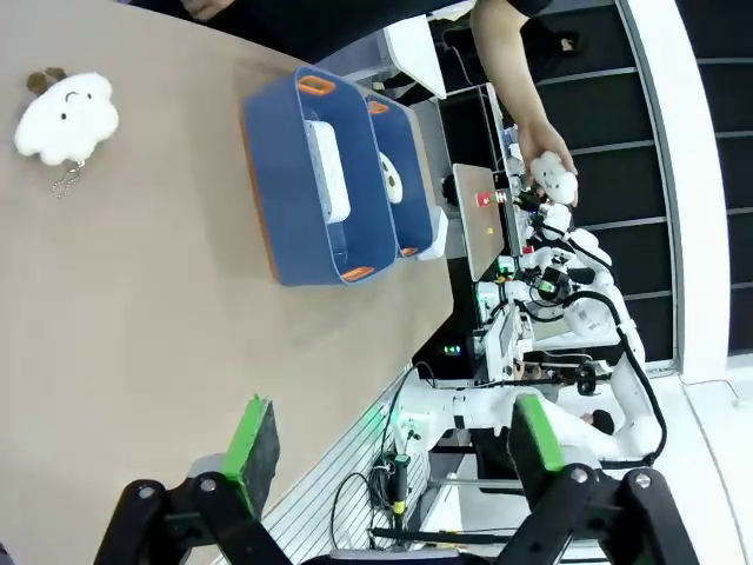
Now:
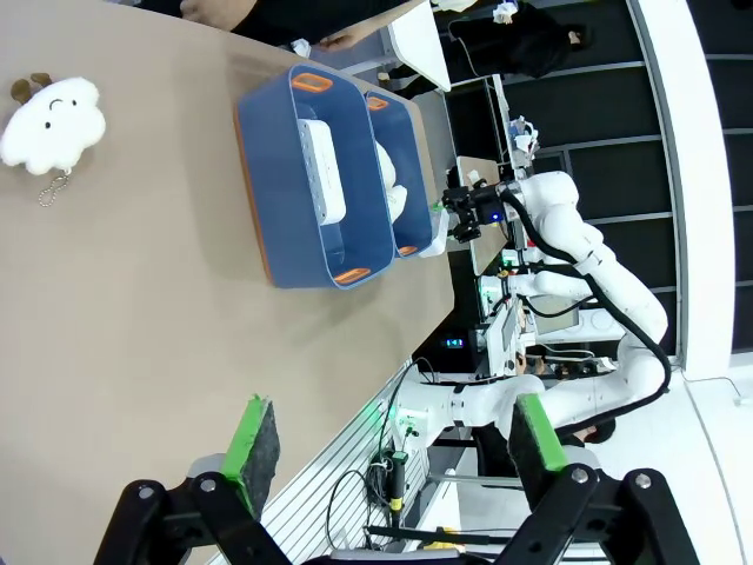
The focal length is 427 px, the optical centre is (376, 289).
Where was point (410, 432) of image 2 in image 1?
[411, 435]
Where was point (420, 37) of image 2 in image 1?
[416, 44]
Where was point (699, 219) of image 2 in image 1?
[693, 222]
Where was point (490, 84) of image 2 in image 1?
[483, 92]
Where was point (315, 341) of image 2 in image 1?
[320, 340]
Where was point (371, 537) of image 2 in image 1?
[375, 539]
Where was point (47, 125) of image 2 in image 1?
[63, 116]
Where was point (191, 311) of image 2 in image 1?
[200, 306]
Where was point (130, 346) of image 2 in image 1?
[140, 339]
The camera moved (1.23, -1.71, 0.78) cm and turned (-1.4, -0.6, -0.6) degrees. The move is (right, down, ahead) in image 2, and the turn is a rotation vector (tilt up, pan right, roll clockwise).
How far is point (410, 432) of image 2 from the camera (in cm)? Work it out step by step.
In image 1: (411, 435)
Lens distortion: small
Corrected for the turn = (411, 435) rotated by (1.4, 0.6, 0.6) degrees = (414, 424)
Shift in y = 424 − 432 = -8 px, too small to triangulate
Depth by eye ≈ 110.4 cm
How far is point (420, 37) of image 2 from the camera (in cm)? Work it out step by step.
In image 1: (416, 44)
Lens distortion: too large to triangulate
Depth by eye ≈ 127.4 cm
